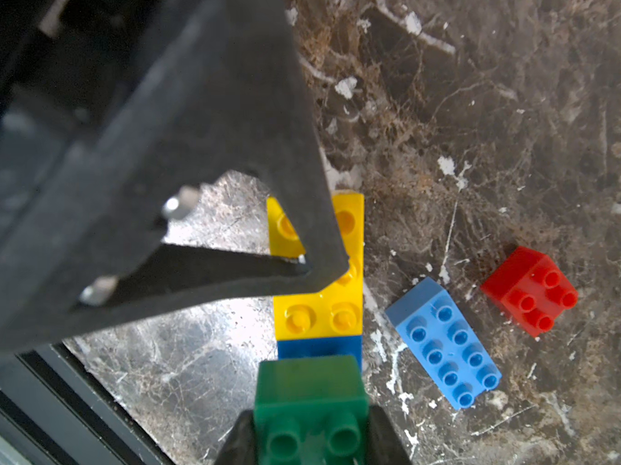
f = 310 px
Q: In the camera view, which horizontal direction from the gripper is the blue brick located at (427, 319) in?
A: right
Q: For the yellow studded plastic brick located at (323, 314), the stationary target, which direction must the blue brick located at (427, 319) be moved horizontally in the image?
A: left
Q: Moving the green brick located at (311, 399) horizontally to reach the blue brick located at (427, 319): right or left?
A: right
